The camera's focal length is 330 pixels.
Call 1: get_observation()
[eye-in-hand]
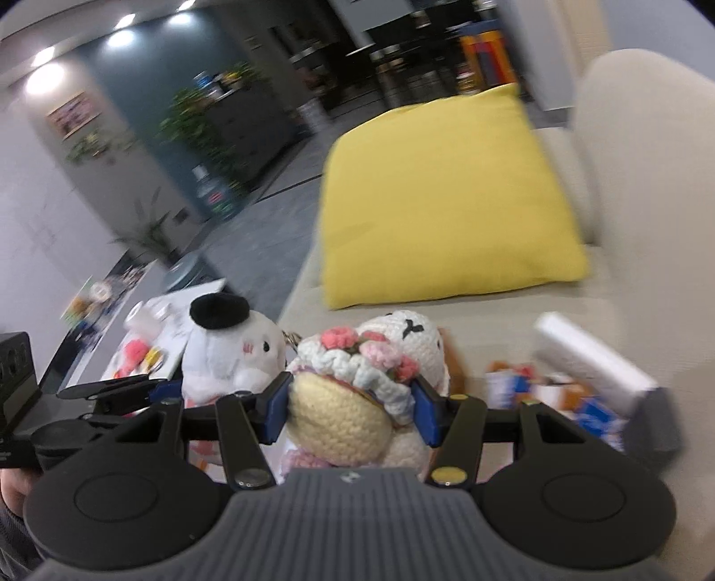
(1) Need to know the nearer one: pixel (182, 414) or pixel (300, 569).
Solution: pixel (300, 569)
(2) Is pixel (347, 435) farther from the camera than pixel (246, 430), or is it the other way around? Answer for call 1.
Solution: pixel (347, 435)
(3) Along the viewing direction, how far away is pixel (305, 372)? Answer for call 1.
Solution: about 12.9 centimeters
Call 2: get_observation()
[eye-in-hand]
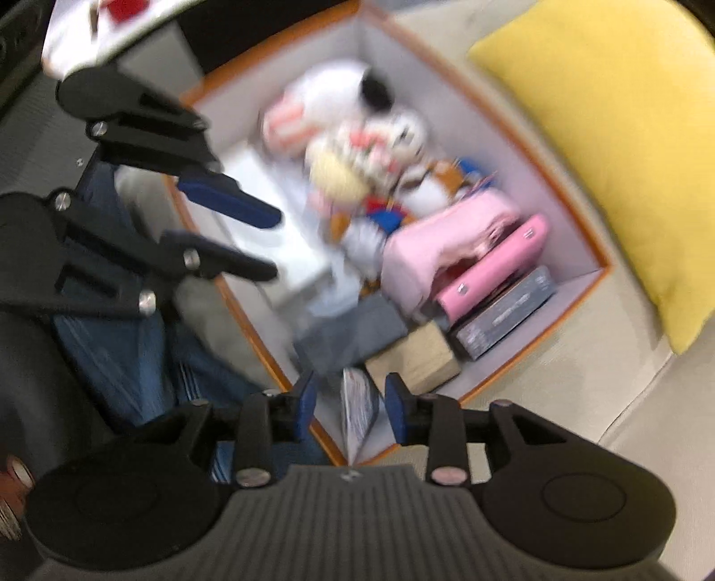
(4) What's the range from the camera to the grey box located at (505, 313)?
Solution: about 20.0 centimeters
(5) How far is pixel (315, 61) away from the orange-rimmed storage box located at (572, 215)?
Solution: about 24.0 centimeters
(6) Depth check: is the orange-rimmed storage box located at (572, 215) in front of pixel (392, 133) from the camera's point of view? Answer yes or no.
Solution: yes
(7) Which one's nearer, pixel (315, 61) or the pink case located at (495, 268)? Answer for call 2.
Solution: the pink case located at (495, 268)
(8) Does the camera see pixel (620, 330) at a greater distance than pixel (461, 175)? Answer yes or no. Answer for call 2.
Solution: yes
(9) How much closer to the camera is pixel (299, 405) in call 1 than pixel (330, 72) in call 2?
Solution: 10.6 centimeters
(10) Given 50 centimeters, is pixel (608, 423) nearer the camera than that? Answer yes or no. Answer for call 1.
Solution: yes
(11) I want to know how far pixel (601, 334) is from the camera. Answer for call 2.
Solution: about 26.1 centimeters
